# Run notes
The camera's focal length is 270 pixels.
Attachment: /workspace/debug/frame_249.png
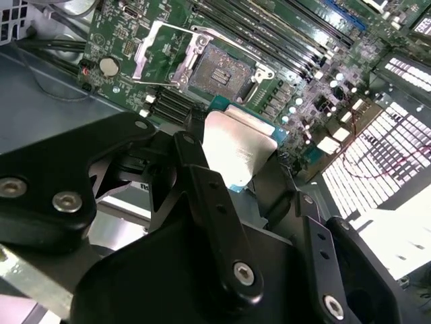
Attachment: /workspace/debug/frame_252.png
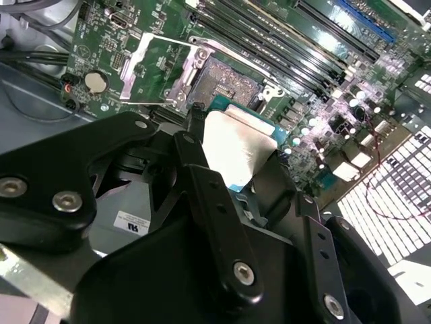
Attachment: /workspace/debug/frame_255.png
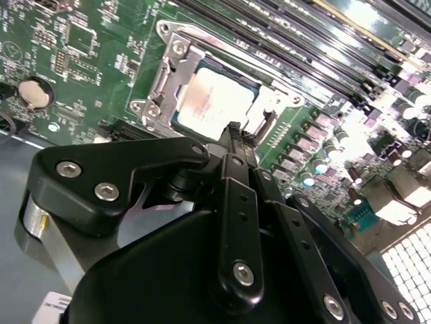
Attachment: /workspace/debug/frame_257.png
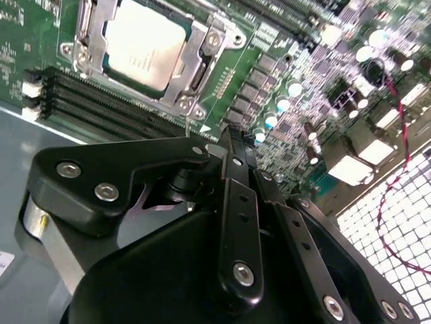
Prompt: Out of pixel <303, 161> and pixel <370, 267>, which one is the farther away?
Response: pixel <303, 161>

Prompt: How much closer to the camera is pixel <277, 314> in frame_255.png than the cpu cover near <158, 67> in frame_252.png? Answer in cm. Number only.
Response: 18.6

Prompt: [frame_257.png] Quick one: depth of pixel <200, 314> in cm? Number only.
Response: 5.7

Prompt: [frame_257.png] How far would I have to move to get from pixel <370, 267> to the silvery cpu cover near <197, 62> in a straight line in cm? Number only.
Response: 13.5

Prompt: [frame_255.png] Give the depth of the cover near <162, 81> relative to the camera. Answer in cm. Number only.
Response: 16.9

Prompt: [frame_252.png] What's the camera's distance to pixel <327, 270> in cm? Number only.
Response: 7.6

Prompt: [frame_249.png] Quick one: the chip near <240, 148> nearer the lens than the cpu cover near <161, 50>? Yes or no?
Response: Yes.

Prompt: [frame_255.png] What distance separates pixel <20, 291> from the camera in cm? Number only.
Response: 13.4

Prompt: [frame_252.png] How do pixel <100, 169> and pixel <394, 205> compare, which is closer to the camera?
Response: pixel <100, 169>

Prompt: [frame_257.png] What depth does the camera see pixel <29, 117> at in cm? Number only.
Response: 18.4

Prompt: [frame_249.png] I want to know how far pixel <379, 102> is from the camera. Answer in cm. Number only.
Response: 28.5

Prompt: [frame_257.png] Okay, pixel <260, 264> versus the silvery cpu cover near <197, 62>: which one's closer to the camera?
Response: pixel <260, 264>

